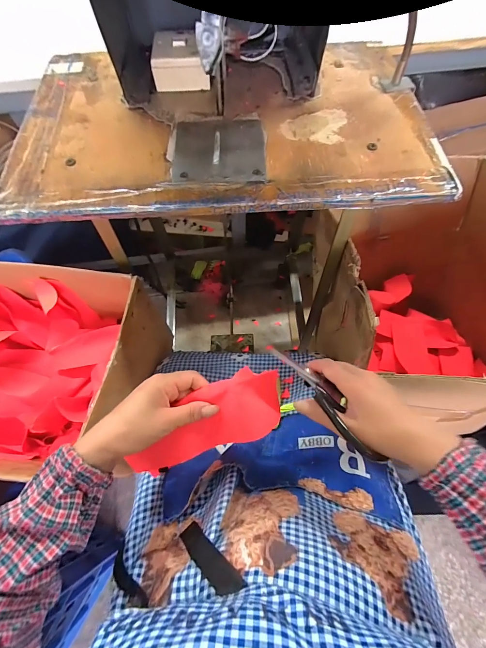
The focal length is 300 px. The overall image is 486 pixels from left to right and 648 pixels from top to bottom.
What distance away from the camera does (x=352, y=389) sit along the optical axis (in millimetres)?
318

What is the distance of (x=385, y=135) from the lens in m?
0.43

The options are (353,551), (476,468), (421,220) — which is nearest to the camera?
(476,468)

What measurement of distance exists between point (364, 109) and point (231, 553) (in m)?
0.62

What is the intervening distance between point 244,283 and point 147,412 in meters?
0.94

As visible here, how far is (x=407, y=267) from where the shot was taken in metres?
0.90

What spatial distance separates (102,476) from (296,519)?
21.6 centimetres

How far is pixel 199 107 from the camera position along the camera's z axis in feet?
1.55

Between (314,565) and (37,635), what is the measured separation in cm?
26.7

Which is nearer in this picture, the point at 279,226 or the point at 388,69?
the point at 388,69

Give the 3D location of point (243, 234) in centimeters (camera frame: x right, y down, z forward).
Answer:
(0.1, -31.2, 103.6)

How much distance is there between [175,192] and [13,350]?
50.6 cm

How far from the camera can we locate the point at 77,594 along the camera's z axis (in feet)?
1.98

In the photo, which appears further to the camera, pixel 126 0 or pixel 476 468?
pixel 126 0

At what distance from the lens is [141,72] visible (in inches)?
19.24

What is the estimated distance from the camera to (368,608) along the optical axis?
263mm

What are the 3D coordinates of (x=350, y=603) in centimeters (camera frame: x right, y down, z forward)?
(9.6, 24.9, 26.4)

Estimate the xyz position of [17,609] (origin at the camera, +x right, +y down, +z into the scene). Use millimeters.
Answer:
(-201, 253, 263)

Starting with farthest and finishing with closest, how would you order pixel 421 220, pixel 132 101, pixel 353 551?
pixel 421 220, pixel 132 101, pixel 353 551

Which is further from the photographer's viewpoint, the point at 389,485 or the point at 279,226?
the point at 279,226

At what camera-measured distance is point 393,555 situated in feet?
1.08

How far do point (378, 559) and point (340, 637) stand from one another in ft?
0.48

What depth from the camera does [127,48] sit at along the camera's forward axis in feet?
1.58
